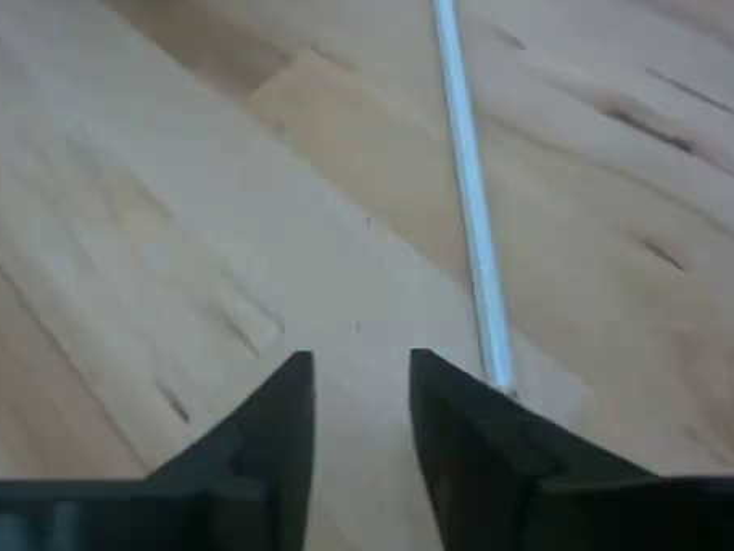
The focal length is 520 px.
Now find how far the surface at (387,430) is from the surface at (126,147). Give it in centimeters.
13.4 centimeters.
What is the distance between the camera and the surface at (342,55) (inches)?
7.5 inches.
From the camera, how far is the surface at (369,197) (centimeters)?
16.5 centimeters.
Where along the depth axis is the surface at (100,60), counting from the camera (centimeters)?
20.1 centimeters.
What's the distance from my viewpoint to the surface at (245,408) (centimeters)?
7.5 centimeters.
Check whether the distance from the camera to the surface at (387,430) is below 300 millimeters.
Yep.
